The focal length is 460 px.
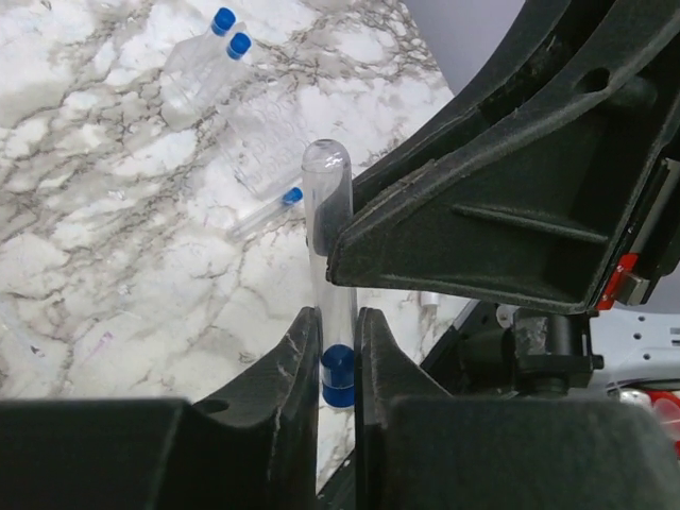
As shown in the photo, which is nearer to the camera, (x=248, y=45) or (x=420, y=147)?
(x=420, y=147)

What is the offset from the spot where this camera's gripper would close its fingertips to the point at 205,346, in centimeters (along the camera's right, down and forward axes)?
(-10.0, 4.7, 19.5)

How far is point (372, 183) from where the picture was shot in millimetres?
129

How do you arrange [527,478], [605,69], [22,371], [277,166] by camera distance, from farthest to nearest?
1. [277,166]
2. [22,371]
3. [605,69]
4. [527,478]

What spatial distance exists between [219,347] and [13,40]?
251mm

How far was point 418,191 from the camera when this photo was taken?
0.115 metres

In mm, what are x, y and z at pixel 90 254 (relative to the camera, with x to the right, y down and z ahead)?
(-165, 0, 314)

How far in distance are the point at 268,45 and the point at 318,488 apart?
410 millimetres

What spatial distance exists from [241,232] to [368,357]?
298mm

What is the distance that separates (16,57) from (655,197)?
379 mm

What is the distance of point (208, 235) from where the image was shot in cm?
36.9

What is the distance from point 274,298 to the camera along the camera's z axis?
15.41 inches

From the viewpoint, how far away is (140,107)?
14.27 inches

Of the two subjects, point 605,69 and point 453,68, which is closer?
point 605,69

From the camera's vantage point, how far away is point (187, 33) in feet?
1.339

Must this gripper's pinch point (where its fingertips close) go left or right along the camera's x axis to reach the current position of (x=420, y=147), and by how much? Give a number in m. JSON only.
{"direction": "right", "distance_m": 0.021}

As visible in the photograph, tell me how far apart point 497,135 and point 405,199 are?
0.029 metres

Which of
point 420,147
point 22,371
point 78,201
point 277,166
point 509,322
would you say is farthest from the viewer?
point 509,322

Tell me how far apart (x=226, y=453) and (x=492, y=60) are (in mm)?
139

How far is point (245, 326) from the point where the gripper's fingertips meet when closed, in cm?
23.4

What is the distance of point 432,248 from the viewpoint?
123 mm

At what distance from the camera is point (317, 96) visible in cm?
48.5

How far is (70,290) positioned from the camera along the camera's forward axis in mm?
302

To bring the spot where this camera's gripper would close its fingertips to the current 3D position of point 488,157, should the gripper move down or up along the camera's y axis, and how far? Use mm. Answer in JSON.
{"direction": "up", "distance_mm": 45}

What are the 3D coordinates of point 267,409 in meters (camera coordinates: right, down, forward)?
(-0.011, 0.024, 0.071)

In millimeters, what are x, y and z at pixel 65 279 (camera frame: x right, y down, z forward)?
(-174, 16, 302)

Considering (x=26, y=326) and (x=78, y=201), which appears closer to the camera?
(x=26, y=326)
